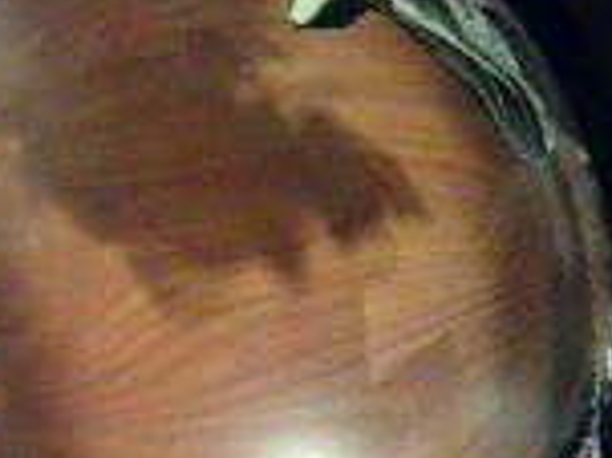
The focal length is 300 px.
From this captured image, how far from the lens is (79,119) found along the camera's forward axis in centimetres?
12.6

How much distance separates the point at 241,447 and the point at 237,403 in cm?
2.0

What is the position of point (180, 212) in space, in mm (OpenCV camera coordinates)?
(-50, -8, 128)

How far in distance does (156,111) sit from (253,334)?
11.1 centimetres

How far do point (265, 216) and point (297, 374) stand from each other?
67 millimetres

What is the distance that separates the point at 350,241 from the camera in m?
0.151

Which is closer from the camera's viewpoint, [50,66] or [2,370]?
[2,370]

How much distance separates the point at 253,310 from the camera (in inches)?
5.02

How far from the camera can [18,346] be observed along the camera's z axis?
85mm

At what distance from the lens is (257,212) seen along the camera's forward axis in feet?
0.456

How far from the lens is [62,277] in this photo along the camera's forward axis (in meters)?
0.102

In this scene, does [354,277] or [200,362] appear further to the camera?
[354,277]

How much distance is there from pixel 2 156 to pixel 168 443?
16.9 cm

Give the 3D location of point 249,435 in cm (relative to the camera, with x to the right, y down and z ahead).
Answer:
(-1.4, 8.4, 11.4)

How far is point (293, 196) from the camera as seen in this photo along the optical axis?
147 millimetres

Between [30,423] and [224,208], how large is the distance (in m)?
0.136

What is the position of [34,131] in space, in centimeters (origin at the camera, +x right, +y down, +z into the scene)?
(-12.1, -6.2, 11.7)

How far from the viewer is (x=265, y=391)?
121 mm

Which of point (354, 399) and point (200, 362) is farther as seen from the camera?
point (354, 399)

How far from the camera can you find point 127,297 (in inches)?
4.34

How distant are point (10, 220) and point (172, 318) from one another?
94 millimetres
